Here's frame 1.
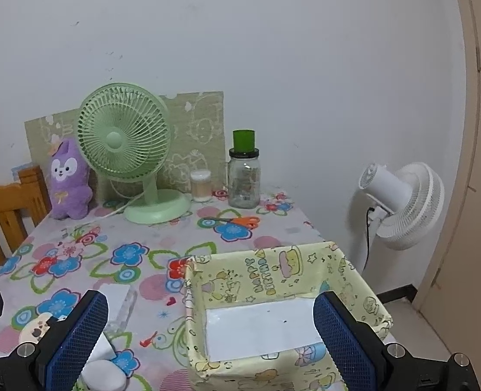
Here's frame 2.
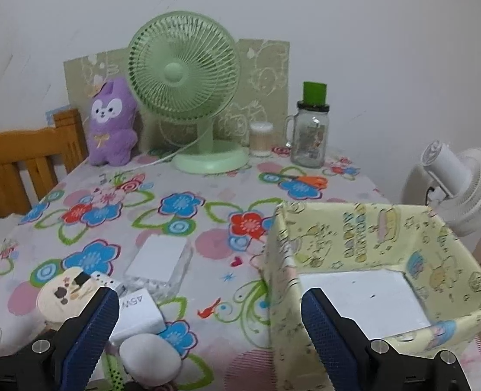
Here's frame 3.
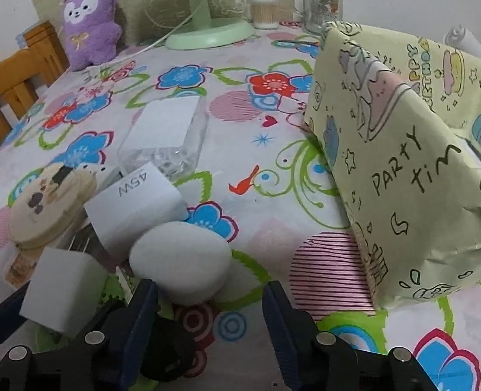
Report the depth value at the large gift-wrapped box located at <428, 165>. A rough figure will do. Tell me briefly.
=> Somewhere near 3 in.
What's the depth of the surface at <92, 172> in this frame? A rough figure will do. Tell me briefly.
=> The camera is 7 in from the surface at <92, 172>.
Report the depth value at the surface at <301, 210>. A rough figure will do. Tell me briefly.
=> It's roughly 7 in from the lens.
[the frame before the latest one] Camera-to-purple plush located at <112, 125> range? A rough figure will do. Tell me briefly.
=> Looks like 22 in.
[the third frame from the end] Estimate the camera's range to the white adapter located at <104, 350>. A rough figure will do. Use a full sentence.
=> The camera is 10 in from the white adapter located at <104, 350>.
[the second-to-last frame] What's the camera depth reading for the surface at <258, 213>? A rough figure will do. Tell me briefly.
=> That's 16 in.
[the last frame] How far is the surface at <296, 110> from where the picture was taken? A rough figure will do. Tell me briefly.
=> About 10 in from the camera.
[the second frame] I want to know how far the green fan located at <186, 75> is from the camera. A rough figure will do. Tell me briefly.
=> 16 in from the camera.
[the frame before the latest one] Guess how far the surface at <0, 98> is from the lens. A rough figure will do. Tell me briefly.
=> 22 in, roughly.
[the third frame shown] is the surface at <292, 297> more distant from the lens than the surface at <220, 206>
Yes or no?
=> no
